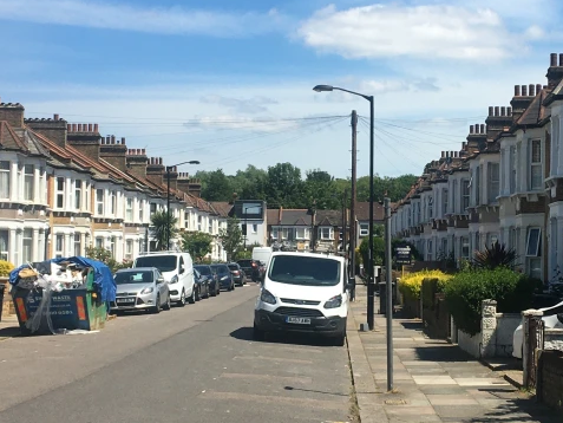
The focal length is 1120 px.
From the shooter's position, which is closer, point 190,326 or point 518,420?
point 518,420

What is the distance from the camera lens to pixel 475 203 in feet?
153

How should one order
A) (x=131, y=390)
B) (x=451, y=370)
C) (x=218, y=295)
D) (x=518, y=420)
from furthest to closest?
(x=218, y=295) → (x=451, y=370) → (x=131, y=390) → (x=518, y=420)

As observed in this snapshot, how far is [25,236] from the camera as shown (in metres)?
48.0

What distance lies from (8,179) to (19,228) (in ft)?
7.75

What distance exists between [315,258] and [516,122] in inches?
474

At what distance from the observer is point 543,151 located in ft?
111

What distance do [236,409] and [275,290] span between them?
12.7 m

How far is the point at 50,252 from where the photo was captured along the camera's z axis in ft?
169

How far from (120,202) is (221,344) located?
43.0m

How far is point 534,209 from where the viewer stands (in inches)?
1366

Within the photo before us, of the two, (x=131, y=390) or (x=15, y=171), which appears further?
(x=15, y=171)

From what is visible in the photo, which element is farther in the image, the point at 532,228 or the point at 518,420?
the point at 532,228

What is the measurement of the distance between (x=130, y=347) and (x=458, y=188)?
1274 inches

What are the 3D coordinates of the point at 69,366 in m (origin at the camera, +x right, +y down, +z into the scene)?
(-3.62, 2.66, 19.48)

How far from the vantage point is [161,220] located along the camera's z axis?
6726 cm

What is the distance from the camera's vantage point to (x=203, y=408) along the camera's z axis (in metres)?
14.2

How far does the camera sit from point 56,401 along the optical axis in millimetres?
14523

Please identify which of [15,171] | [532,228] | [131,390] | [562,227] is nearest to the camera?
[131,390]

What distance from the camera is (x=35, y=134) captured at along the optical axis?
5773 centimetres

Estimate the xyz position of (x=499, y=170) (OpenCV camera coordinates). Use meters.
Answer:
(8.13, -1.52, 41.25)

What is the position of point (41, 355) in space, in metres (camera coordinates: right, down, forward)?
(-4.58, 2.76, 21.92)

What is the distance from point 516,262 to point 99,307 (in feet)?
42.7
